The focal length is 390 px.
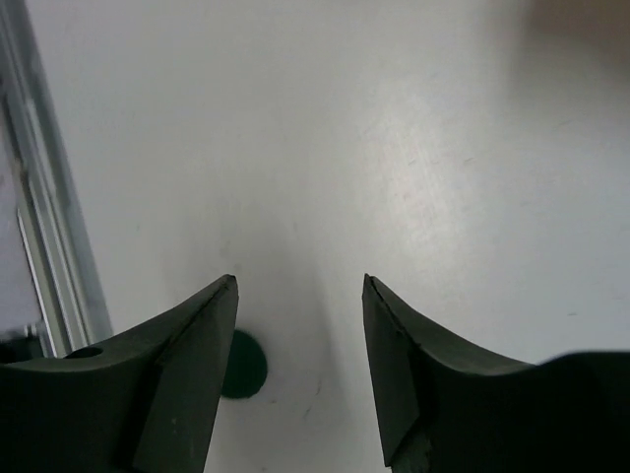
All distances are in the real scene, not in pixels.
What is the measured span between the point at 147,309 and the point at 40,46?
21.6 centimetres

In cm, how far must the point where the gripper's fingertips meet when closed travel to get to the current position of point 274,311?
13.7

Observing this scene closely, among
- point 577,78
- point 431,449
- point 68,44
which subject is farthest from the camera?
point 68,44

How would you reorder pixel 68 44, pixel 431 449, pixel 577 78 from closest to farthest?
1. pixel 431 449
2. pixel 577 78
3. pixel 68 44

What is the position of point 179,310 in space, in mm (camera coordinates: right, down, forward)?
(-37, 19, 105)

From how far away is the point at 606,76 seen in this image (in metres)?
0.257

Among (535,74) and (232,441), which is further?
(232,441)

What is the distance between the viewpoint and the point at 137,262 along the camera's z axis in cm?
28.8

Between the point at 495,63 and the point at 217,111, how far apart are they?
0.199 m

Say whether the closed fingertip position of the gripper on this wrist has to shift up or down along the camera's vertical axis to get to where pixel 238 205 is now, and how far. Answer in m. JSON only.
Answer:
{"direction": "up", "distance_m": 0.043}

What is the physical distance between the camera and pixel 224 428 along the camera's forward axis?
0.285m

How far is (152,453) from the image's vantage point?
7.4 cm

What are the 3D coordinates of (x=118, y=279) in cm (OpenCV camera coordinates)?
(-14.8, 2.8, 28.9)

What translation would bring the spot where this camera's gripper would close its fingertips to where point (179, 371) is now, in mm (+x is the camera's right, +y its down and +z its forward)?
(-24, 13, -63)

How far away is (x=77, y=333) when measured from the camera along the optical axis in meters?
0.289

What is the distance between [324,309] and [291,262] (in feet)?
0.135

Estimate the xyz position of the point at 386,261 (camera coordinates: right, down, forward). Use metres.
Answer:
(0.050, 0.014, 0.273)

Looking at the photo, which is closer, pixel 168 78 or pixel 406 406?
pixel 406 406

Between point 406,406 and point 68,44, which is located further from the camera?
point 68,44

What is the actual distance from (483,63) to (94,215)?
0.995 ft

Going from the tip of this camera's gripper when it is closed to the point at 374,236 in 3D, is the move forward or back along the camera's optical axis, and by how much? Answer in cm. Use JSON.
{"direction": "forward", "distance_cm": 12.4}

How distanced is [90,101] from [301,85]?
0.529ft

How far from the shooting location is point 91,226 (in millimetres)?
290

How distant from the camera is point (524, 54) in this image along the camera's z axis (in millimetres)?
262

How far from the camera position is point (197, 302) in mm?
114

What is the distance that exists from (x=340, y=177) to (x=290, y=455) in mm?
206

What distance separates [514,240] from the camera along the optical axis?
0.869ft
